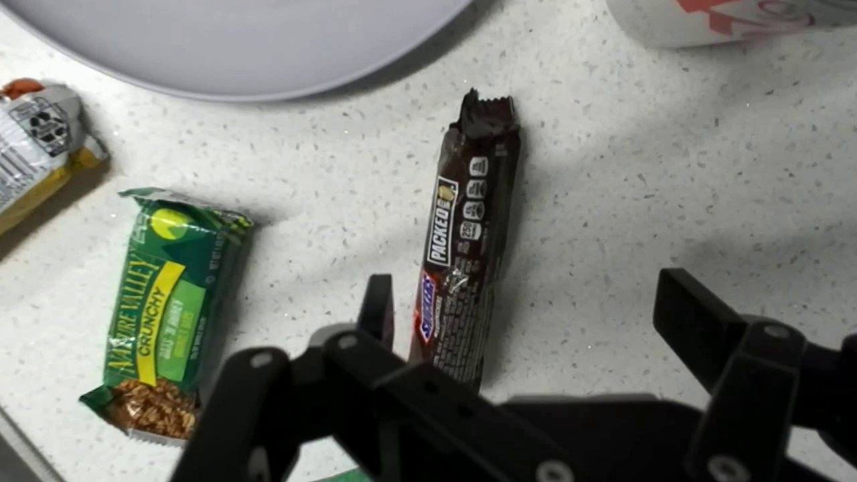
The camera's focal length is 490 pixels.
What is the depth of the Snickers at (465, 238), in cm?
20.0
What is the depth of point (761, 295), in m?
0.219
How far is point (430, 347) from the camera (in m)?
0.205
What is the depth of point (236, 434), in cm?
8.7
